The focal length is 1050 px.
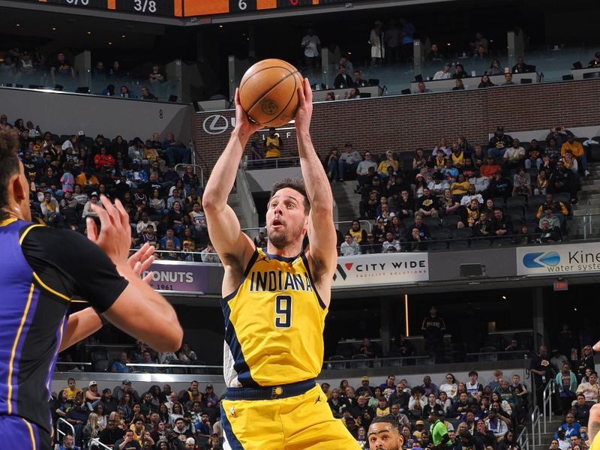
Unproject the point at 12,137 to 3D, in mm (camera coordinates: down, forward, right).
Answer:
(-301, 3611, -991)

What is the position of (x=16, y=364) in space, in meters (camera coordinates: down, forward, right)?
(0.47, 3.53, -0.96)

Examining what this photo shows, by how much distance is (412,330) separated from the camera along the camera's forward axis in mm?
31766

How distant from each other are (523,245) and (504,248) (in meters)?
0.49

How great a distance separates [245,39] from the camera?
3834cm

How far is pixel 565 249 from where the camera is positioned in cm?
2545

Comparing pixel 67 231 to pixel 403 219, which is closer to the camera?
pixel 67 231

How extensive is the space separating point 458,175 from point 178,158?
30.0 ft

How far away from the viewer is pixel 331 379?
85.4ft

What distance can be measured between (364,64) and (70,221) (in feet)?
41.7

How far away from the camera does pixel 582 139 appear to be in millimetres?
30031

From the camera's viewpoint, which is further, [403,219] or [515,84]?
[515,84]

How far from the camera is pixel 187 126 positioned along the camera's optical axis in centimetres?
3484

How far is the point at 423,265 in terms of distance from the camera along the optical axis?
26328 mm

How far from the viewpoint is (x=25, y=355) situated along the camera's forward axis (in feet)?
11.6

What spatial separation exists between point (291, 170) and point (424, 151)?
406 cm

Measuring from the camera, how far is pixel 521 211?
2622 centimetres

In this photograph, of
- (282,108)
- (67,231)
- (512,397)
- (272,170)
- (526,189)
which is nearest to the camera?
(67,231)

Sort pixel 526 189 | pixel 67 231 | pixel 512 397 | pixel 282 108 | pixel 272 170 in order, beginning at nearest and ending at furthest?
pixel 67 231 → pixel 282 108 → pixel 512 397 → pixel 526 189 → pixel 272 170

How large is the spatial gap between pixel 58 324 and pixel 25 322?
5.1 inches

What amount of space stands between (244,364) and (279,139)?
26.0 meters

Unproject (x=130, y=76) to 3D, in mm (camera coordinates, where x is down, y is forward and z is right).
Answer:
(-4930, 34875, -5629)
